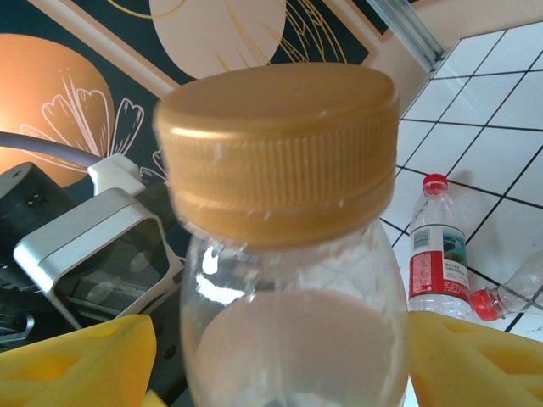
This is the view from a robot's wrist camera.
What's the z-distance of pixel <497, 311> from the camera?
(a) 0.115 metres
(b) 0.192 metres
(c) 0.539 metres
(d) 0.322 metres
d
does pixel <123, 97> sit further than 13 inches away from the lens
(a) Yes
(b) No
a
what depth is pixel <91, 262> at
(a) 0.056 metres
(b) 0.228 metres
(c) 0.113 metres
c
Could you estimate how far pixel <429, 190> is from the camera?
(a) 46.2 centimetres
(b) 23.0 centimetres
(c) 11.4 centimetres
a
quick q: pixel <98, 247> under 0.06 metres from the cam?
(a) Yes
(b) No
b
